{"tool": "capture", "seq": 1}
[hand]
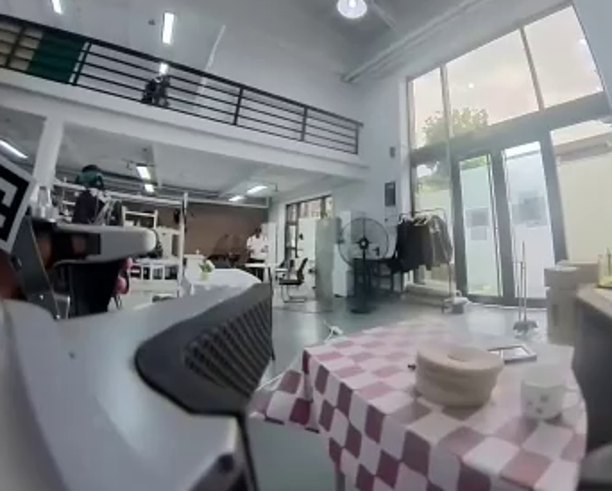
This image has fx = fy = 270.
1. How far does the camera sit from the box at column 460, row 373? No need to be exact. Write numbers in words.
Fifty-three centimetres.
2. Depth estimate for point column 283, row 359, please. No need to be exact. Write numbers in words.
Two hundred seventy-nine centimetres.
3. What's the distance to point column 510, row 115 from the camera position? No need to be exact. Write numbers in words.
Two hundred seventy-four centimetres.
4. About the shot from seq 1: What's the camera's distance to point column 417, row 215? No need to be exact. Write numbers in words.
Four hundred forty-eight centimetres.
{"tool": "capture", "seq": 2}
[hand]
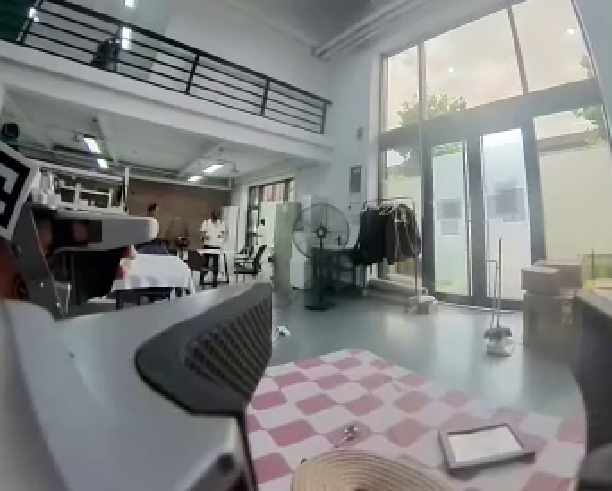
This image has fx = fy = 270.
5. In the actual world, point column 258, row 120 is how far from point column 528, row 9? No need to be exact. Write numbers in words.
Four hundred forty-seven centimetres.
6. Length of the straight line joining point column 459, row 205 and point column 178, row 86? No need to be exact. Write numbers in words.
Four hundred sixty-one centimetres.
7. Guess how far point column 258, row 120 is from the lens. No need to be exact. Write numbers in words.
Four hundred thirteen centimetres.
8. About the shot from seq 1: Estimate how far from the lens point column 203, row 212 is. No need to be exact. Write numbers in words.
Nine hundred seven centimetres.
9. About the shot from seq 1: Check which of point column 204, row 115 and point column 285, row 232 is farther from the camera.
Point column 285, row 232.
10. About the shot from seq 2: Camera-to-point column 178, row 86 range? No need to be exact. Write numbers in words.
Three hundred eighty-eight centimetres.
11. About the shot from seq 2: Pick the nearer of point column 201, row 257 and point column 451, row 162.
Point column 451, row 162.
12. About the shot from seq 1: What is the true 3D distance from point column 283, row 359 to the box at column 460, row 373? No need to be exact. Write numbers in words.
Two hundred forty-six centimetres.
